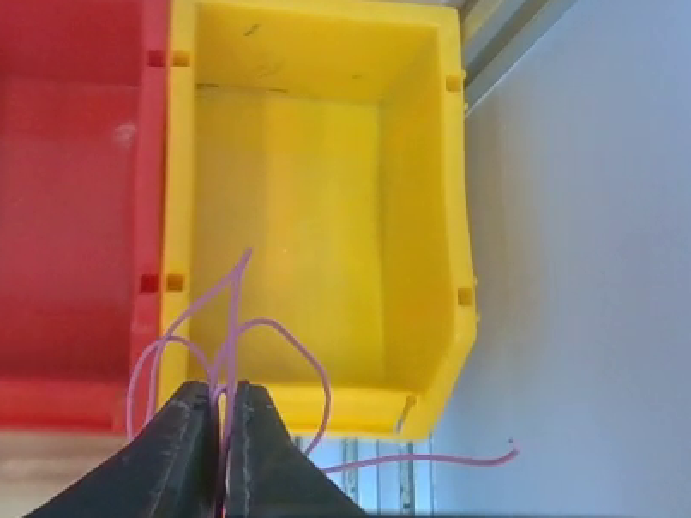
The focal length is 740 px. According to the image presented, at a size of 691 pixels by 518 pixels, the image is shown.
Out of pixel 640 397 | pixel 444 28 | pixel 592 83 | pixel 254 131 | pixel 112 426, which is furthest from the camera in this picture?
pixel 254 131

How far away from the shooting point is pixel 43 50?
1.050 ft

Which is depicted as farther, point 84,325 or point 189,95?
point 84,325

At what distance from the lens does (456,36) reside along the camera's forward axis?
32.5 cm

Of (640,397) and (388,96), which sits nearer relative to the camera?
(640,397)

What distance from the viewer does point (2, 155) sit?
0.33 meters

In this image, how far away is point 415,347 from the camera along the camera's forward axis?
1.071 feet

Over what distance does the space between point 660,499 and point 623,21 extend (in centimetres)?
15.0

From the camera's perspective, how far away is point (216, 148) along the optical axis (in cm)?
36.1

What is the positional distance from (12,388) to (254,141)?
16.7cm

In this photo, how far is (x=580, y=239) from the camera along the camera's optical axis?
272 millimetres

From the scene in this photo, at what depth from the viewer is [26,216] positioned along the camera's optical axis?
1.079 feet

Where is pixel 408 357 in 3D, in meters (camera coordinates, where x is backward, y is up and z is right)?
(-0.330, -0.044, 0.027)

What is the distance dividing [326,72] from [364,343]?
129mm

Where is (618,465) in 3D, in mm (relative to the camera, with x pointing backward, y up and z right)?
(-244, -66, 86)

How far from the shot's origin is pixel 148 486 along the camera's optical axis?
3.38 inches

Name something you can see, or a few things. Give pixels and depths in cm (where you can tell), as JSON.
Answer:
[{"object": "single pink wire", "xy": [232, 316]}, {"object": "yellow bin", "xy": [318, 28], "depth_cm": 31.9}]

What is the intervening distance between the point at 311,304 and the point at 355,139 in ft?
0.29
